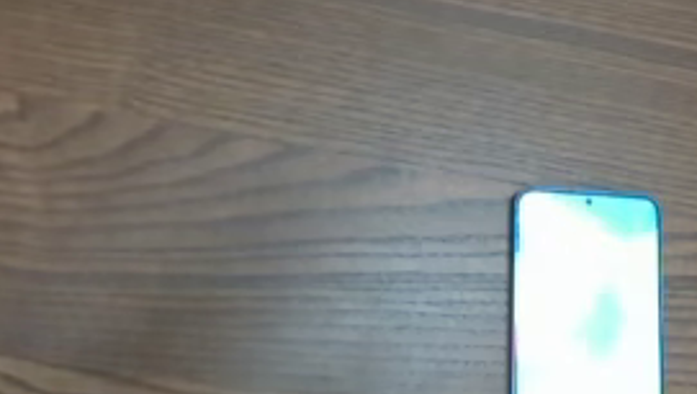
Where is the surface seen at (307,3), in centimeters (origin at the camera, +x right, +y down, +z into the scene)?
(-2.0, -9.8, 42.9)

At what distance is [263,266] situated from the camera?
1.314 feet

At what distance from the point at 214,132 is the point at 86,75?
68mm

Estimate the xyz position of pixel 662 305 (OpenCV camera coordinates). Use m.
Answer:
(0.156, 0.054, 0.407)

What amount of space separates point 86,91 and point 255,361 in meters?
0.15

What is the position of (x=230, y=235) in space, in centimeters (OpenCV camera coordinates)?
(-5.6, 1.9, 40.2)

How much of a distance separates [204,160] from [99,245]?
0.06m

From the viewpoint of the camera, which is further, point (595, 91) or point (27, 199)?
point (595, 91)

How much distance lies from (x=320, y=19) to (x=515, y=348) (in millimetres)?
190

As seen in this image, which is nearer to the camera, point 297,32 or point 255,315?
point 255,315

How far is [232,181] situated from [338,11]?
10.3 cm

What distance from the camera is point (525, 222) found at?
0.41 meters

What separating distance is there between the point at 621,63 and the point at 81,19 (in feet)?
0.91

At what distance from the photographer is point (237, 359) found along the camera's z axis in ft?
1.28

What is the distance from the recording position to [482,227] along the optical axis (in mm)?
413

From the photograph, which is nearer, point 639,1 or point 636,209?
point 636,209

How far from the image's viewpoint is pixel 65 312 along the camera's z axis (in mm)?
389

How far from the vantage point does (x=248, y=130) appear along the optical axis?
41.3cm

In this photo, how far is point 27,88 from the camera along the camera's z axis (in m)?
0.41

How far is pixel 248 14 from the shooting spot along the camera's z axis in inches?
16.73

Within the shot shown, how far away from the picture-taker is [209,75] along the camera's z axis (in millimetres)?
417
